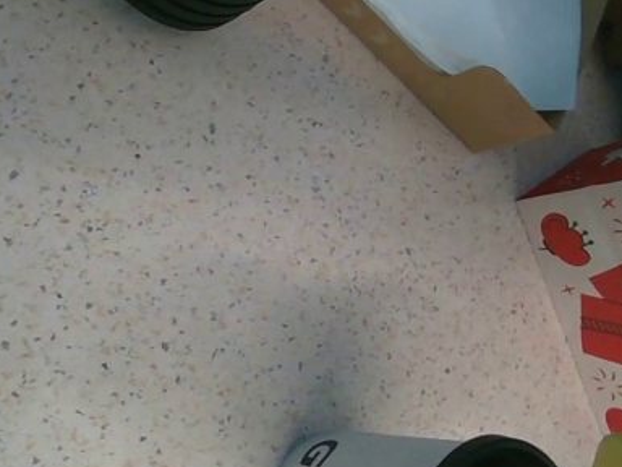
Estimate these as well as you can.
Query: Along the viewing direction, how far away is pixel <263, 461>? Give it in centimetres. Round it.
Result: 30
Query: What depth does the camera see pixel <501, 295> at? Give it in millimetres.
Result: 410
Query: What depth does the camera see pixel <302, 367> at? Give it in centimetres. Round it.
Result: 32
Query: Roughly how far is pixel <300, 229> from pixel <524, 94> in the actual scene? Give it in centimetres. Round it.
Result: 16
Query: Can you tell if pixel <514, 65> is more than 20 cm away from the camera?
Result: yes
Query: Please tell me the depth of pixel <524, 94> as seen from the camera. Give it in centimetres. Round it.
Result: 38
